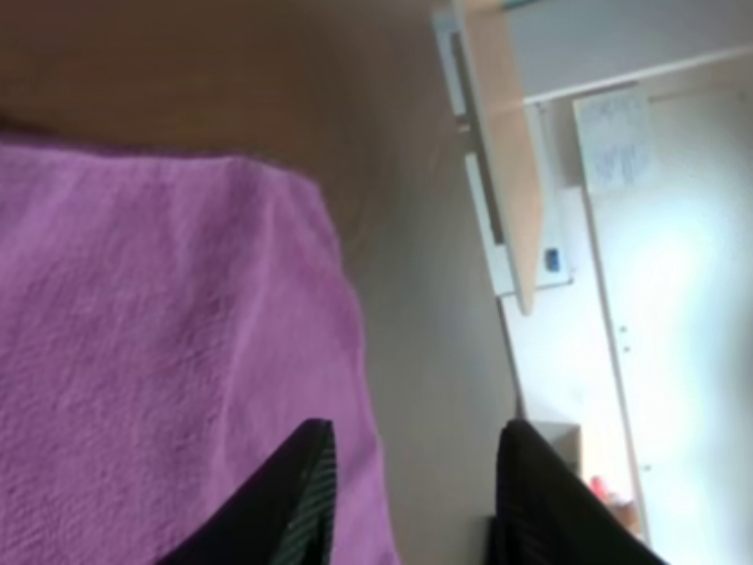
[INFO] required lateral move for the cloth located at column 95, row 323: Left.
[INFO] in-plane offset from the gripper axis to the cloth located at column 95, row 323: 98 mm to the left, 31 mm down.
